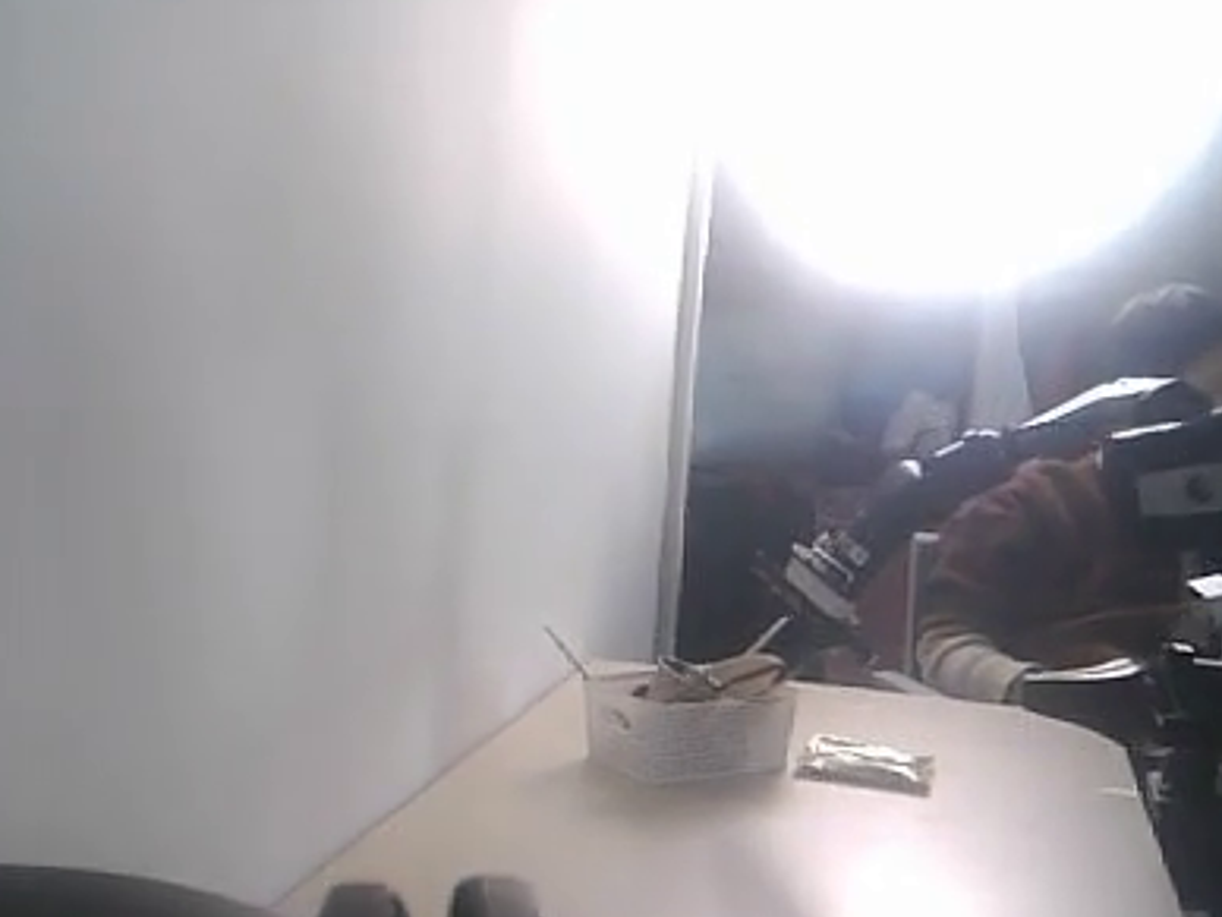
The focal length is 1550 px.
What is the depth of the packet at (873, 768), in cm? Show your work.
Physical size ≈ 11.8 cm
Edge pixels: (801, 754), (931, 780)
Apparent size = √((931 - 801)² + (780 - 754)²) = 133 px
Depth = focal length · physical size / apparent size = 1550 · 11.8 / 133 = 137.5 cm
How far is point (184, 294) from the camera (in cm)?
86.7
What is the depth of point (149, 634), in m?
0.869
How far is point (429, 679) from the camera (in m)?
1.292
